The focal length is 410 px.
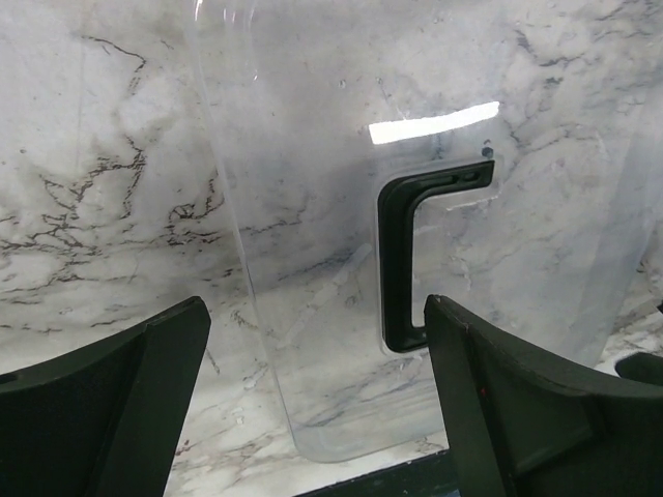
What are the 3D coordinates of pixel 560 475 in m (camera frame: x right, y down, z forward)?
(0.037, 0.036, 0.066)

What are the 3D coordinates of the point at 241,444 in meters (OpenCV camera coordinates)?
(-0.049, 0.099, 0.210)

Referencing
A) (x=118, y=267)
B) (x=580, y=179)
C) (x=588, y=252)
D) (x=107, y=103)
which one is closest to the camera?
(x=107, y=103)

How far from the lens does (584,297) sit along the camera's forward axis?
0.219 meters

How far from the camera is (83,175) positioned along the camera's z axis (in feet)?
0.403

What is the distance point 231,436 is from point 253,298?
0.287ft

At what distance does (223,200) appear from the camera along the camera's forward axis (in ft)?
0.454

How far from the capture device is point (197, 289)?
0.506ft

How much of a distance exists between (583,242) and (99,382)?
20.6 cm

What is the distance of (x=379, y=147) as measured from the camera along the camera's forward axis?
0.469 feet

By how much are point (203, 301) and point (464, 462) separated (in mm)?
96

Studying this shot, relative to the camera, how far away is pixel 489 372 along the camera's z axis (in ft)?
0.297

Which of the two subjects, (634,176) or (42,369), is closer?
(42,369)

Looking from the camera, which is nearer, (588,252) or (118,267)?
(118,267)

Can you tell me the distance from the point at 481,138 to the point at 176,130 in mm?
107

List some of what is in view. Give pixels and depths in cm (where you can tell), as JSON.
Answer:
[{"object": "clear lid", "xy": [311, 186]}, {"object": "marble table", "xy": [93, 155], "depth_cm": 12.1}]

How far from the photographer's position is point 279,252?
0.507 ft

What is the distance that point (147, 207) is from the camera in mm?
133
